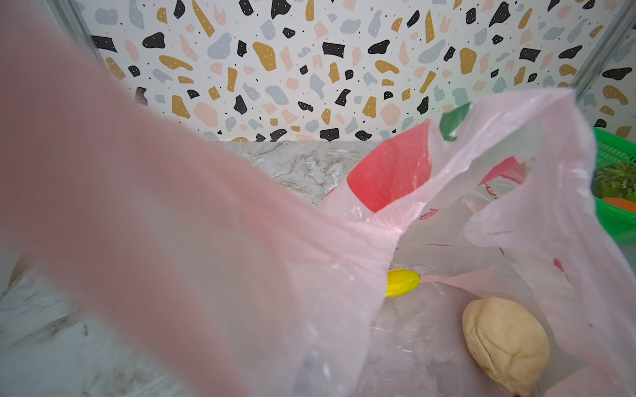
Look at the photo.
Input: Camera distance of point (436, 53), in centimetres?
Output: 54.2 cm
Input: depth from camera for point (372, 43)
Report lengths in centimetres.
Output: 51.9 cm
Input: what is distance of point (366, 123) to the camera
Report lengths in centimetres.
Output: 63.6 cm
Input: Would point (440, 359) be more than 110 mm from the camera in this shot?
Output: Yes
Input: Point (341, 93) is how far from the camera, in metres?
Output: 0.581 m
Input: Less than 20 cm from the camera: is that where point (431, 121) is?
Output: Yes
